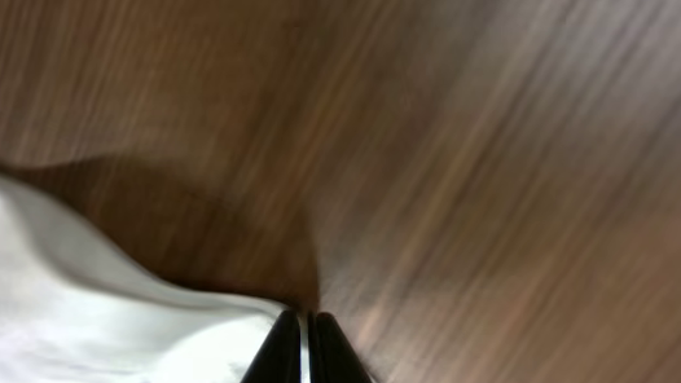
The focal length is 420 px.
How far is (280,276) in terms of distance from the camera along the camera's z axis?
0.325 feet

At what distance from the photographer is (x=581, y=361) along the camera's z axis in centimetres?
11.7

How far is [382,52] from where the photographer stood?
8.5cm

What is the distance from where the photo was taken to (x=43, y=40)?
0.08 meters

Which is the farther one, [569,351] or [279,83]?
[569,351]

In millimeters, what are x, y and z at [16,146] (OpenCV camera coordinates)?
(-68, -9, 83)

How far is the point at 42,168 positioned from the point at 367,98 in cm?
7.1

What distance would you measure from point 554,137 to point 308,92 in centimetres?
5.5

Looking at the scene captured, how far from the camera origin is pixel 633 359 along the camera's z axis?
4.69 inches

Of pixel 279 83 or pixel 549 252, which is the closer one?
pixel 279 83

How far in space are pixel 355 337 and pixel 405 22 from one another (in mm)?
75

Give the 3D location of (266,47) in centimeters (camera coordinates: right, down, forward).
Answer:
(-1.5, -2.9, 8.2)

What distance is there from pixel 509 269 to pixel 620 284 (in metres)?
0.03

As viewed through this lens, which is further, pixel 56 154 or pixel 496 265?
pixel 496 265

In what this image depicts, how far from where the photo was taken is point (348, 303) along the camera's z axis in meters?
0.10

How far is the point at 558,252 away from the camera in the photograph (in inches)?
4.15

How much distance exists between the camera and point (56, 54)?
78 mm

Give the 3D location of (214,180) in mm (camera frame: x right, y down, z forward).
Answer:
(-28, -2, 90)

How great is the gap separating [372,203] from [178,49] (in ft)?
0.17

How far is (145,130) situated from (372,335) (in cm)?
7.3

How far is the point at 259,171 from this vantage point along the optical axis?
0.09 m
